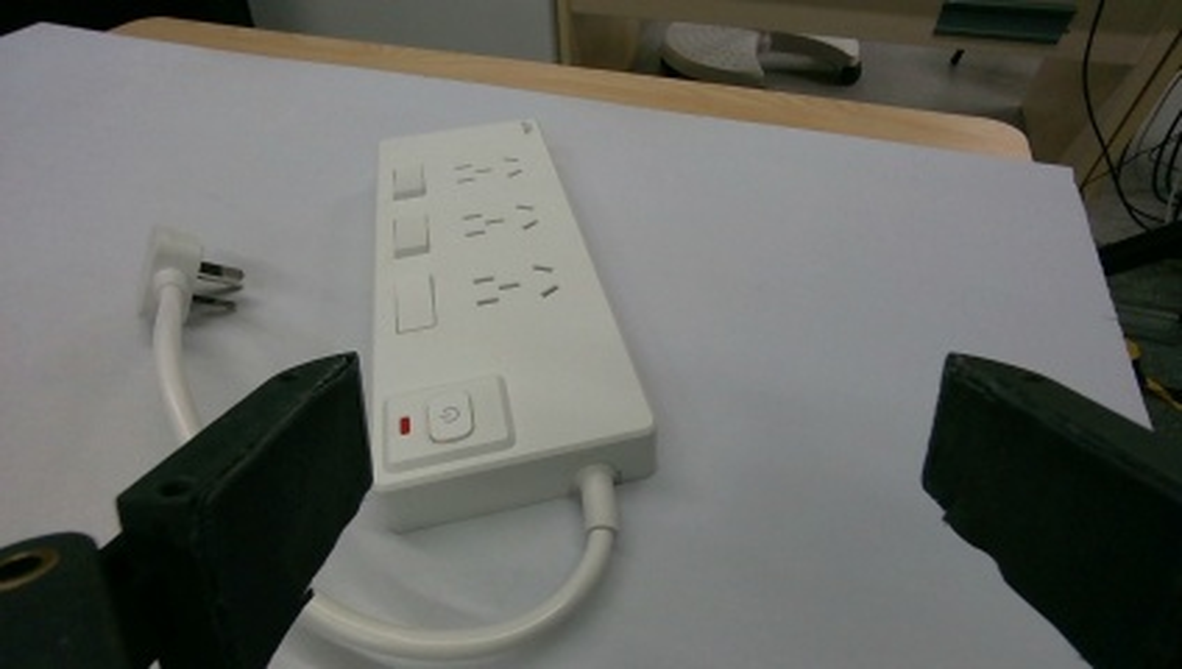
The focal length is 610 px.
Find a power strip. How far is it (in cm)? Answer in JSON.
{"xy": [489, 321], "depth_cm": 21.5}
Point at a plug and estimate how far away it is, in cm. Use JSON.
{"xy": [188, 274], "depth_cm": 23.7}
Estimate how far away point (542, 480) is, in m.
0.184
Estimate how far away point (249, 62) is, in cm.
46.2
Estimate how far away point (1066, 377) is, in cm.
22.1
